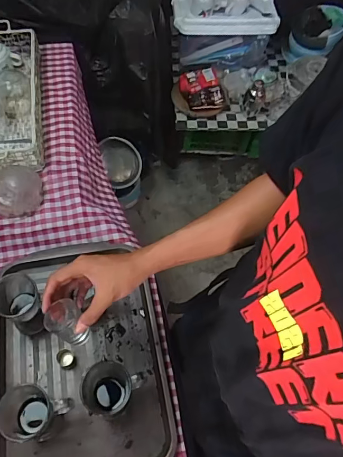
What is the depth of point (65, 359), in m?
0.720
